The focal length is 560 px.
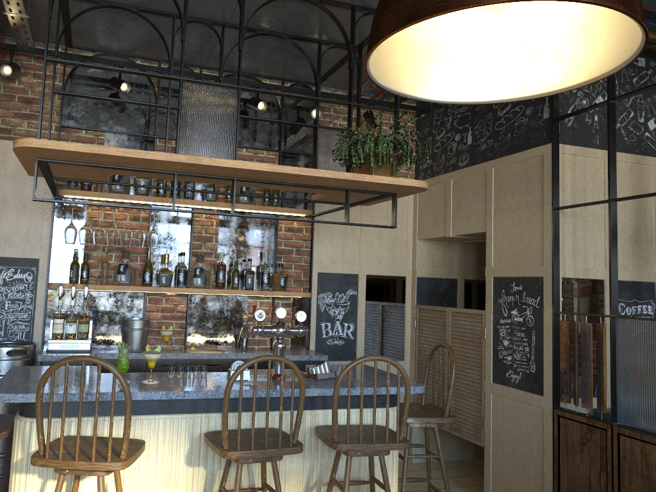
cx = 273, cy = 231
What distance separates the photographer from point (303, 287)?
4903mm

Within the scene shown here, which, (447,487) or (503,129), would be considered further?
(503,129)

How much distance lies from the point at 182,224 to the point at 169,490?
2226 millimetres

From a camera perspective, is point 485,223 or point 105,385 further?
point 485,223

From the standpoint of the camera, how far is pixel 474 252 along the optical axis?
17.6ft

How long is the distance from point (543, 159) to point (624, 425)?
5.54 ft

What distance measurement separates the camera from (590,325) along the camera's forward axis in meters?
3.35

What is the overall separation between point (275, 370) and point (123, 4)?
255cm

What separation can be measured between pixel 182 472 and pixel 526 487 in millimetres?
2327

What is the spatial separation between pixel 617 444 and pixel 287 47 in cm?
335

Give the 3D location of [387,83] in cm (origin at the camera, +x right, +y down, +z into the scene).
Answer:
(19, -24, 93)

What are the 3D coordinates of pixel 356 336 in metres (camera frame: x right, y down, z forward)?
(0.73, 0.94, 5.02)

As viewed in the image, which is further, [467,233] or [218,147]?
[467,233]

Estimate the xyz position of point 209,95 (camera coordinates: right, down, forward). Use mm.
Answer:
(-382, -795, 3292)

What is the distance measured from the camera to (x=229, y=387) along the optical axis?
2608mm

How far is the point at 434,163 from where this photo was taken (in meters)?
5.04

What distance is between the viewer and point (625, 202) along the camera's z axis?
387 centimetres

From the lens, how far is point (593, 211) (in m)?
3.78

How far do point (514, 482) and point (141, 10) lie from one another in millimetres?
4059

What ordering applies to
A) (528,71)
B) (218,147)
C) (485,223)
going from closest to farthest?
(528,71) → (218,147) → (485,223)

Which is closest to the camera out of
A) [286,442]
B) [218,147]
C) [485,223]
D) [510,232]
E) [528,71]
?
[528,71]

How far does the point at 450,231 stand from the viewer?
4.70 meters

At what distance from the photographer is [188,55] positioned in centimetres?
452
